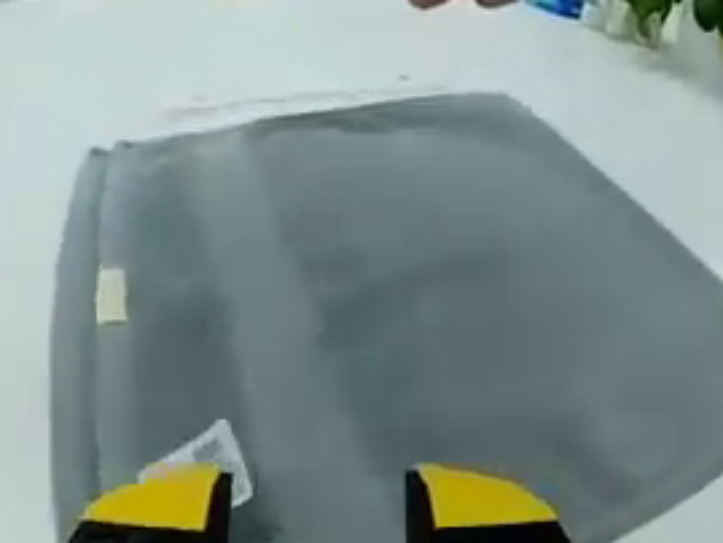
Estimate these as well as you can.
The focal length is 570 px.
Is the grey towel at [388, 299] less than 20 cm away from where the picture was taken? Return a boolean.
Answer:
False
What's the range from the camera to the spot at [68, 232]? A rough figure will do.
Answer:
31 cm.
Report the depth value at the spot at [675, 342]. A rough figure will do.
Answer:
28 cm.
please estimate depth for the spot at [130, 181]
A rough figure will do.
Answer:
36 cm.
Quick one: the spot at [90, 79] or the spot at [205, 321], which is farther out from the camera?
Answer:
The spot at [90, 79].
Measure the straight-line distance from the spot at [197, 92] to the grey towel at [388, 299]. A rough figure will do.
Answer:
30 cm.
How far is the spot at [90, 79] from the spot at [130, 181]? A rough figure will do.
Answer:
22 cm.
